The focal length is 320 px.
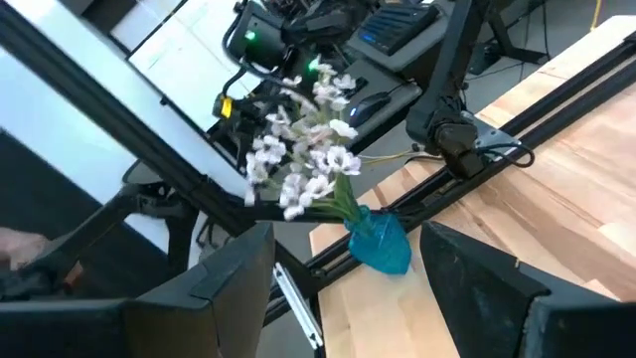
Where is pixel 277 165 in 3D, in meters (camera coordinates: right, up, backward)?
(-0.053, 0.016, -0.368)

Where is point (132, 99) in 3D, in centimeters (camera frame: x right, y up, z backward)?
(-173.9, 72.3, -290.0)

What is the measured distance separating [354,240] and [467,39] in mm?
337

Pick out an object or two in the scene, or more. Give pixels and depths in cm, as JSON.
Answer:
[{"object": "thin stem", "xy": [346, 198], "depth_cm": 40.7}, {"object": "blue vase", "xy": [380, 244], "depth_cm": 48.3}]

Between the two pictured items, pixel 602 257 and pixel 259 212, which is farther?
pixel 259 212

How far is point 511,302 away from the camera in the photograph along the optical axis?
0.207ft

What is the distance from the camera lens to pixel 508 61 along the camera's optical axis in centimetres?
234.7

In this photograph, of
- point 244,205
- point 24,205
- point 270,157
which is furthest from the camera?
point 24,205

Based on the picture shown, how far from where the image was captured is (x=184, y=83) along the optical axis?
292.7 cm

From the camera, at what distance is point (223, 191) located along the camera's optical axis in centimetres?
50.7

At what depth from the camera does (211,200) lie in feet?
1.636

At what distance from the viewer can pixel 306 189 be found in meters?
0.359

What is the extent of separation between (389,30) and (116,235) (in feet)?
7.661

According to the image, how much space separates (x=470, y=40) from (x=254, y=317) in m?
0.508

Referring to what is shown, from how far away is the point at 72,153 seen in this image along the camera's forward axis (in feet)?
8.804

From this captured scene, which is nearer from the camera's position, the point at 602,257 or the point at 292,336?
the point at 602,257

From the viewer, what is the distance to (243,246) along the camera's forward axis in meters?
0.082

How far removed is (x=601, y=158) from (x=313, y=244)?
53.4 centimetres
